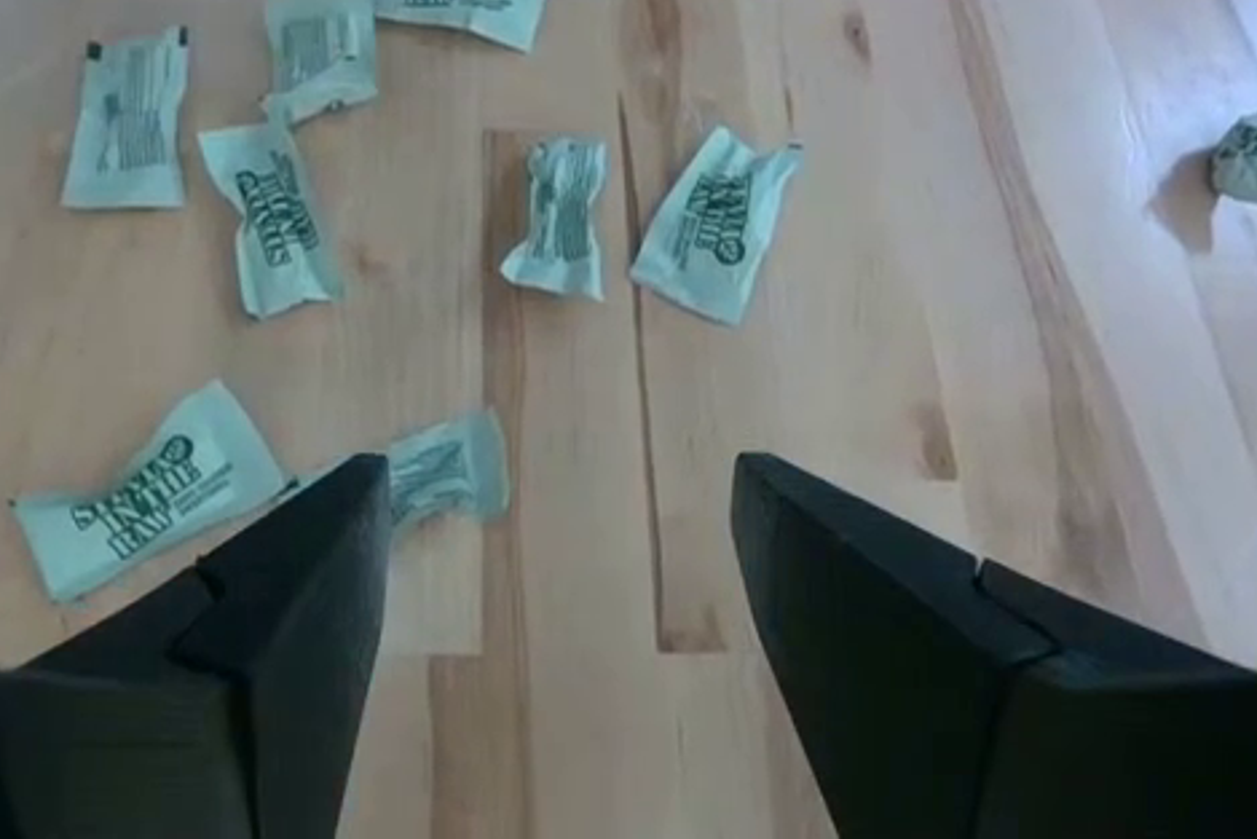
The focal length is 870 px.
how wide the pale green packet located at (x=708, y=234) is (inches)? 1.3 in
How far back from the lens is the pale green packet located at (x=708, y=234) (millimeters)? 254 mm
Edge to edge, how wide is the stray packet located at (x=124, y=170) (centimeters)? 3.1 cm
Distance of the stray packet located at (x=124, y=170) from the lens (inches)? 10.0 in
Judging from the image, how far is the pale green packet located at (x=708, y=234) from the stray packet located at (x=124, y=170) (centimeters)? 17.2 cm
